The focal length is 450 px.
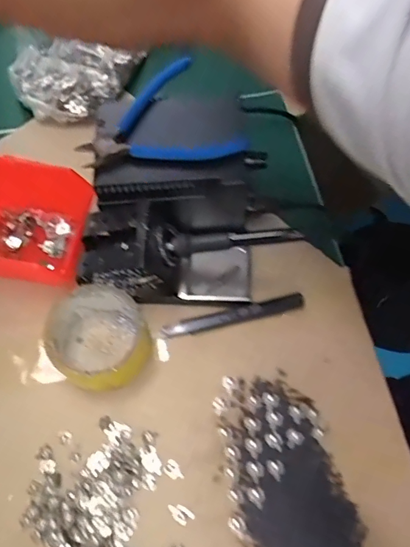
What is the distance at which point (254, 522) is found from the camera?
350 mm

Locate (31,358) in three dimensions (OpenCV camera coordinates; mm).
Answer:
(-165, 83, 417)

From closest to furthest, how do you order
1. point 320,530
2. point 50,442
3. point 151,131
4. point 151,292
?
1. point 320,530
2. point 50,442
3. point 151,292
4. point 151,131

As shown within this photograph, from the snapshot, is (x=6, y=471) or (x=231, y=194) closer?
(x=6, y=471)

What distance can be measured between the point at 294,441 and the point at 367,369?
10.0 cm

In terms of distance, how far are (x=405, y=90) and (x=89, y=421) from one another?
13.26 inches

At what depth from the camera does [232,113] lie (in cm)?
49.0

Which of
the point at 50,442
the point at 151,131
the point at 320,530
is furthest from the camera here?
the point at 151,131

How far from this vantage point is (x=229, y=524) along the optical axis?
13.73 inches

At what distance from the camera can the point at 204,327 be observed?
432 millimetres

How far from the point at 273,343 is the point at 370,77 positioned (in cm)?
25.4

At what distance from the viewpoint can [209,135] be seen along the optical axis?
519 mm

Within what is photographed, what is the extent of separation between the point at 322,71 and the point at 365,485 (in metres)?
0.317

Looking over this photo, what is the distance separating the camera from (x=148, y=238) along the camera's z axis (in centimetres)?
40.4

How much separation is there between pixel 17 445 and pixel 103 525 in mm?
107

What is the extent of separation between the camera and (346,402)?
1.309 feet

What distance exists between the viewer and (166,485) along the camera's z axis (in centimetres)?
36.2

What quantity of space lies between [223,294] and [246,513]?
20.3 centimetres

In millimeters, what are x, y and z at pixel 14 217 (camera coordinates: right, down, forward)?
(-203, -56, 492)

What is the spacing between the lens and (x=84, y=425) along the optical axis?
387 mm

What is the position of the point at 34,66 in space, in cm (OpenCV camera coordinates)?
(-19.8, -23.3, 56.1)
